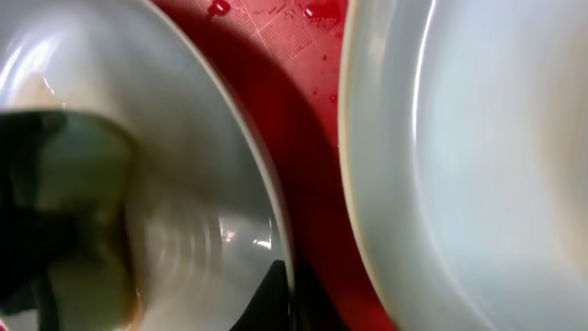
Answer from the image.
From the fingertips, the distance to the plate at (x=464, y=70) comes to 7.4 cm.
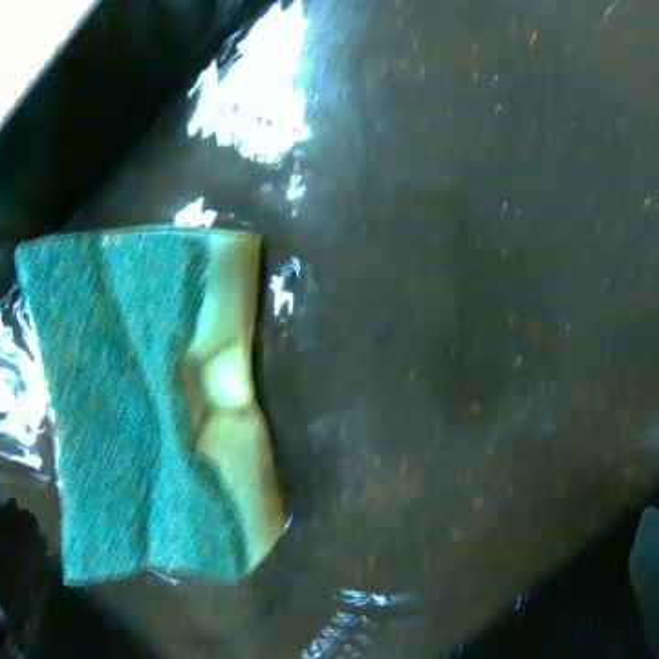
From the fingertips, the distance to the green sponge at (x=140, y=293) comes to 7.9 cm.
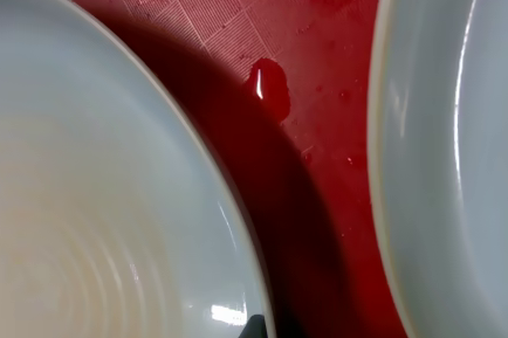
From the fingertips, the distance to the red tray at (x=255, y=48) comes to 6.8 cm.
